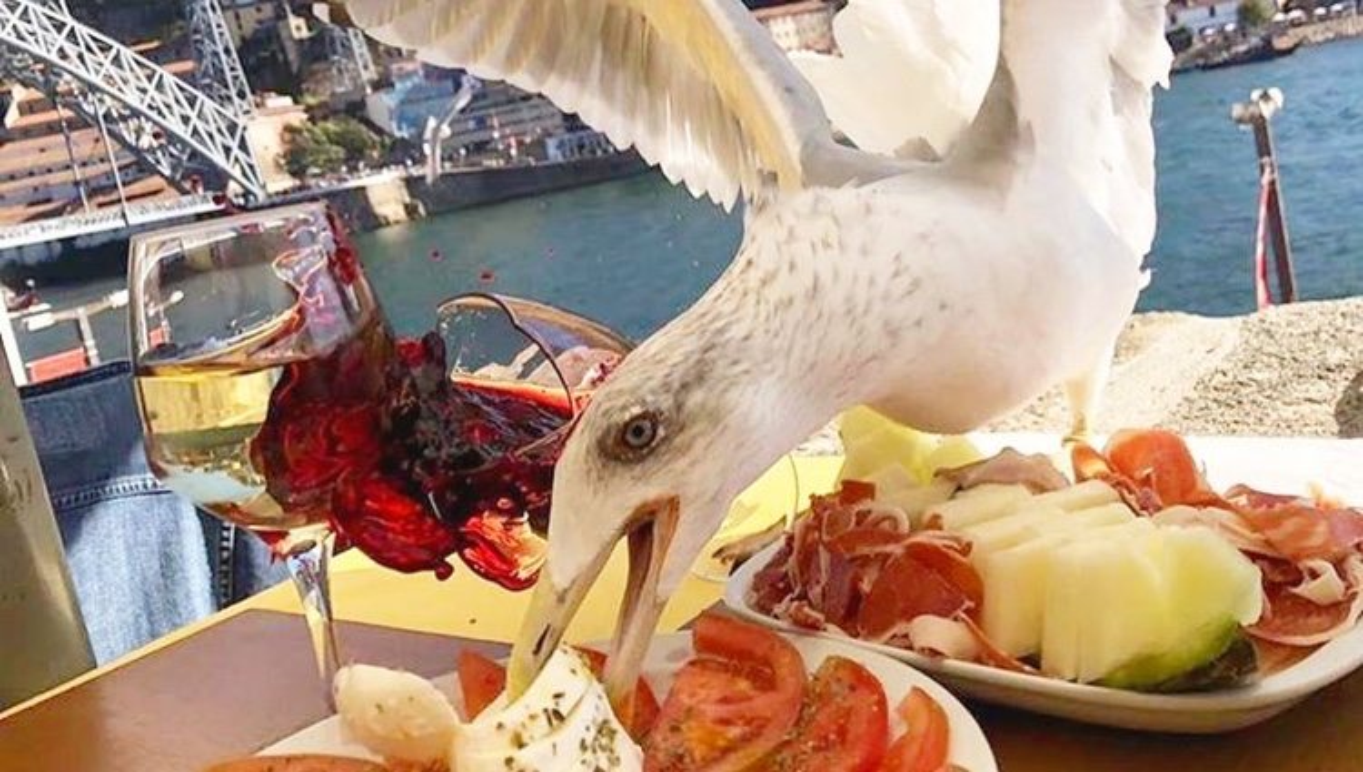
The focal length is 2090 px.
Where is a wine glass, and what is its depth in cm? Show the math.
Location: (260, 378)
Opposite edges: (228, 218), (329, 691)
Size in the image = √((329 - 228)² + (691 - 218)²) = 484 px
Real size ≈ 18.8 cm
Depth = focal length × real size / size in the image = 2090 × 18.8 / 484 = 81.2 cm
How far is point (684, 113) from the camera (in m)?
1.12
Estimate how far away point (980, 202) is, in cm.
86.0
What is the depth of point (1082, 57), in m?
0.91
